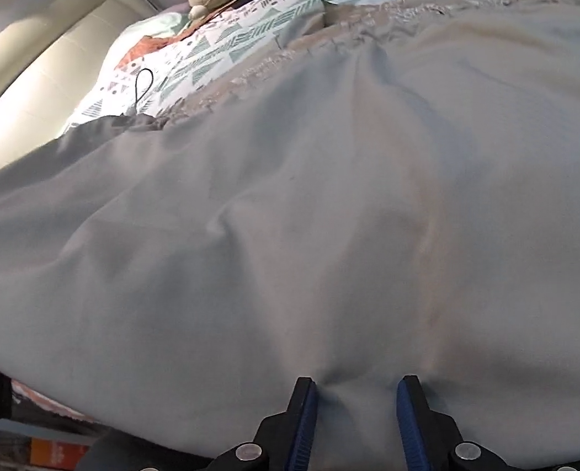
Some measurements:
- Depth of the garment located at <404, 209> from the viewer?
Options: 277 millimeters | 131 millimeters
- 131 millimeters
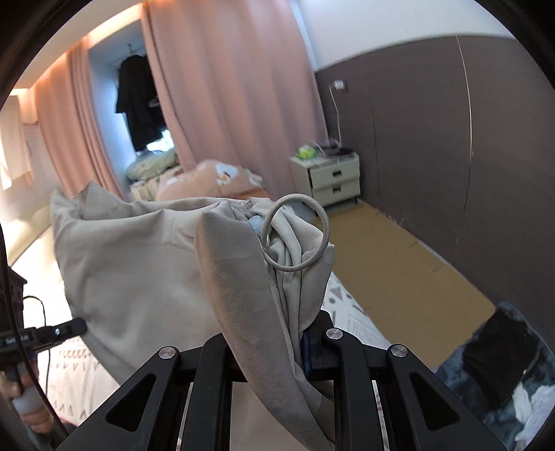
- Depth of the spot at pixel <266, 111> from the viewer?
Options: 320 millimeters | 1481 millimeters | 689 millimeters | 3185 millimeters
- 1481 millimeters
